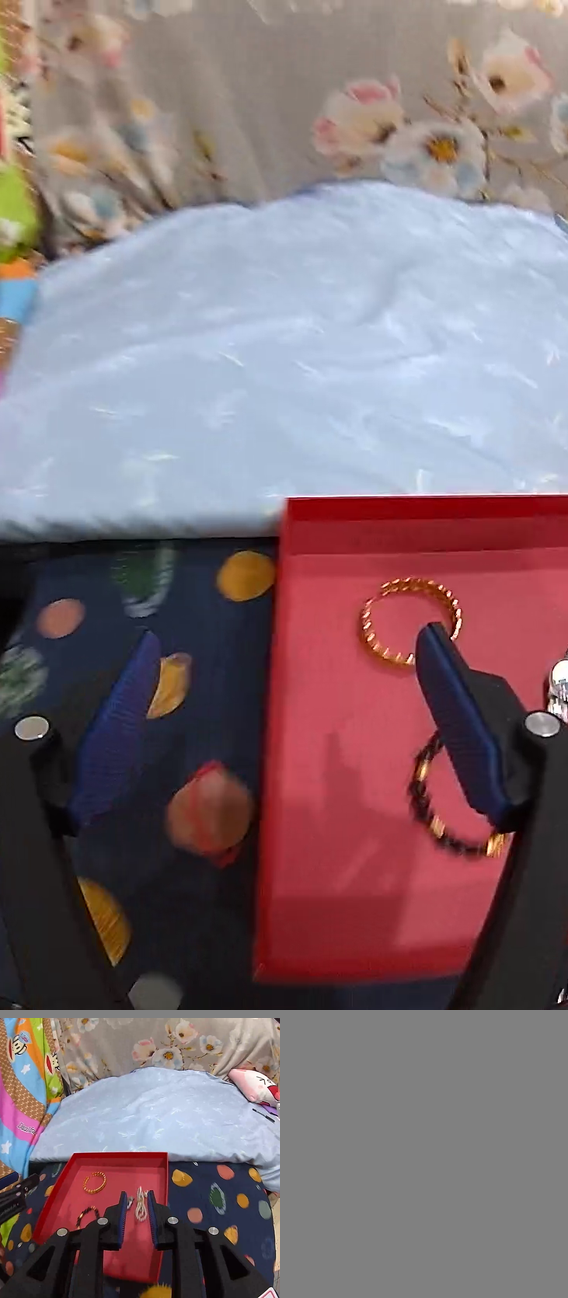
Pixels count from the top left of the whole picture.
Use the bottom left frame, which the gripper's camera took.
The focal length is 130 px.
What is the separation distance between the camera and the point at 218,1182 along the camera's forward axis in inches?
10.12

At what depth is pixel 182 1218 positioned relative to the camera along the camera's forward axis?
0.719ft

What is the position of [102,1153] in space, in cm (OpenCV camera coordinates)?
(-8.7, -1.1, 30.6)

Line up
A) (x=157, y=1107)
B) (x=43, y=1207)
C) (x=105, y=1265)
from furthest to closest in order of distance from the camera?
(x=157, y=1107) > (x=43, y=1207) > (x=105, y=1265)

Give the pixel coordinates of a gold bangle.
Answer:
[95,1183]

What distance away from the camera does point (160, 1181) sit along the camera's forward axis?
28.5 cm

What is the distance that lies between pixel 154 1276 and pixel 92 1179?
25.6 centimetres

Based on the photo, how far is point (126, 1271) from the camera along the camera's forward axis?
0.526ft

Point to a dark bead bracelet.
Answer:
(88, 1215)

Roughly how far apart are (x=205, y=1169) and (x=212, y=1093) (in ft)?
1.69

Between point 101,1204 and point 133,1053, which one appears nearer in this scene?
point 101,1204

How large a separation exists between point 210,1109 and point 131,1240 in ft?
1.63

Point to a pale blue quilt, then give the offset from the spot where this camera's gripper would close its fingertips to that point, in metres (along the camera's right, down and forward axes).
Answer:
(158, 1110), offset (0.065, -0.207, 0.319)

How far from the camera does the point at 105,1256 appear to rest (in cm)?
18.1

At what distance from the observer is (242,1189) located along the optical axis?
23.4cm

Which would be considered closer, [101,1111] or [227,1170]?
[227,1170]

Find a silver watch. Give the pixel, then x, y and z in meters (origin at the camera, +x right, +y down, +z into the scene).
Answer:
(130, 1202), at (-0.019, 0.088, 0.251)

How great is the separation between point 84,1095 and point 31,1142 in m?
0.47

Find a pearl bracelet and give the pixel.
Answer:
(141, 1207)

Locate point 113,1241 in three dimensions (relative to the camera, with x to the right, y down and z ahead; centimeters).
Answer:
(-1.4, 4.5, 6.2)

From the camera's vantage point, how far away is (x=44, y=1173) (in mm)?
360

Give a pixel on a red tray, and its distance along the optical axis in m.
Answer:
(56, 1190), 0.255 m

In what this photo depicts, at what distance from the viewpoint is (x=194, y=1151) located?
11.59 inches
